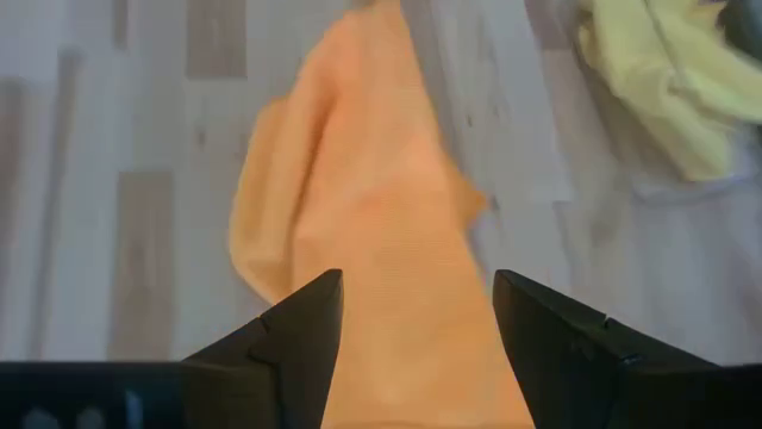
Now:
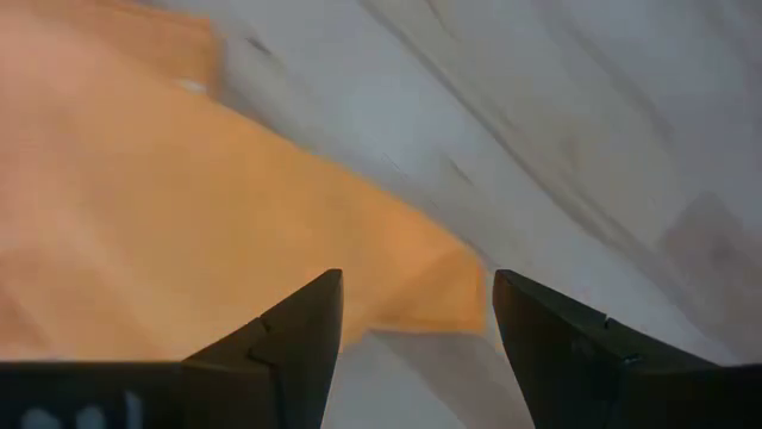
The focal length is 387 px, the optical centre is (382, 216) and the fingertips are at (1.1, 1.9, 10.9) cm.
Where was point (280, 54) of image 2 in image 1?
[504, 211]
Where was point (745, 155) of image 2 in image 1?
out of view
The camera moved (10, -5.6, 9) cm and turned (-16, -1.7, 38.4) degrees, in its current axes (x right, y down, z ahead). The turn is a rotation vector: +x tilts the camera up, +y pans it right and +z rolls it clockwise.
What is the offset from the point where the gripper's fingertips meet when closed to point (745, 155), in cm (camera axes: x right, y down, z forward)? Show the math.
Same point in image 1: out of view, so can't triangulate
Depth ≈ 20.1 cm
Right of the camera ≈ 19.1 cm
Down from the camera ≈ -3.2 cm
From the fingertips = (right, down, depth) − fingertips = (19.1, -3.2, 20.1) − (1.1, 1.9, 10.9) = (18.0, -5.1, 9.2) cm
Between the fingers? no
